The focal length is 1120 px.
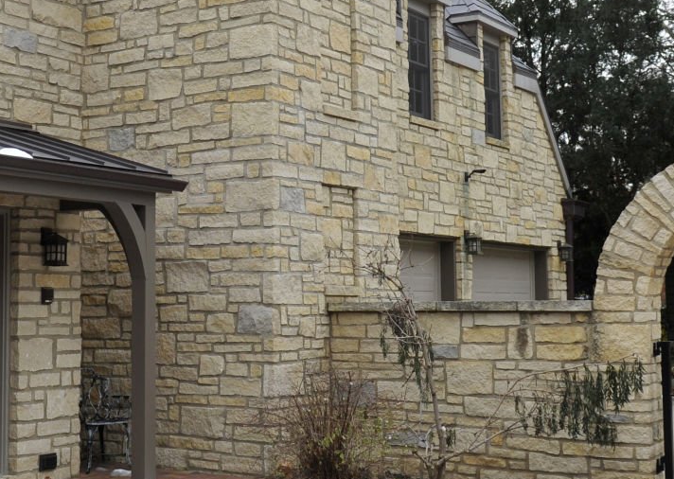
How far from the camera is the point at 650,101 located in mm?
21746

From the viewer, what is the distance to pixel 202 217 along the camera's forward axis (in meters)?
10.6

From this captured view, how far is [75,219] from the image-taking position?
10251 millimetres

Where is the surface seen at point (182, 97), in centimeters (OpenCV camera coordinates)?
(-152, -138, 1085)

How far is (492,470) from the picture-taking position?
9.90 metres

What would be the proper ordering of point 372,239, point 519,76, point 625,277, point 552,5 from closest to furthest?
point 625,277 < point 372,239 < point 519,76 < point 552,5

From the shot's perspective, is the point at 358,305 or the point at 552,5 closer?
the point at 358,305

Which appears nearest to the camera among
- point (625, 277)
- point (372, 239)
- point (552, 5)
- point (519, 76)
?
point (625, 277)

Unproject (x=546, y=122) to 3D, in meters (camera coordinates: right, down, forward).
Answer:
(3.58, -2.03, 19.80)

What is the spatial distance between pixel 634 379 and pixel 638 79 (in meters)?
14.1

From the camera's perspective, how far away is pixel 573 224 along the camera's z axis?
2119cm

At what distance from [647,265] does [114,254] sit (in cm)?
499

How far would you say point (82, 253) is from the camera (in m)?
11.2

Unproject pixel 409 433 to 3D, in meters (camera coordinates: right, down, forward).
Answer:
(0.62, 1.70, 10.20)

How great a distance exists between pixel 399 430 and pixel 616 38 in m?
14.4

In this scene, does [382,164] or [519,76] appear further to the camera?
[519,76]

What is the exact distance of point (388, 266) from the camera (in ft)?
39.6

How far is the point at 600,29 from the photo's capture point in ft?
74.1

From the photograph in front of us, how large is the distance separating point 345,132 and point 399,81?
1.99 metres

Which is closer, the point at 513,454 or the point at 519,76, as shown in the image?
the point at 513,454

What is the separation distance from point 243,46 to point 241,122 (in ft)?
2.36

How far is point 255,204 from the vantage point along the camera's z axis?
1035 centimetres

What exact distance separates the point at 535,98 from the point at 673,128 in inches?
152
